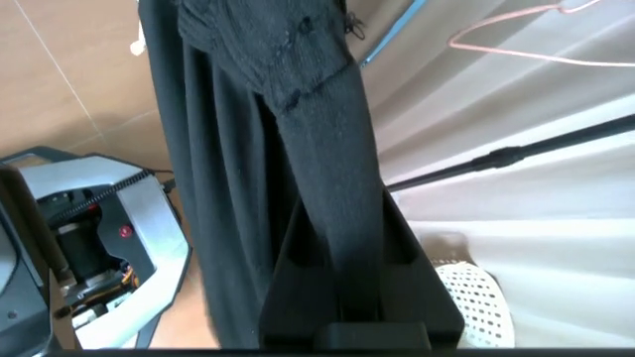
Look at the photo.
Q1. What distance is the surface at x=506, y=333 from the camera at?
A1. 112.8 centimeters.

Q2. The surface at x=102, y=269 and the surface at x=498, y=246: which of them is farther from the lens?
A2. The surface at x=498, y=246.

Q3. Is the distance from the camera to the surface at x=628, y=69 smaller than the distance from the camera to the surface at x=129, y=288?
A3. Yes.

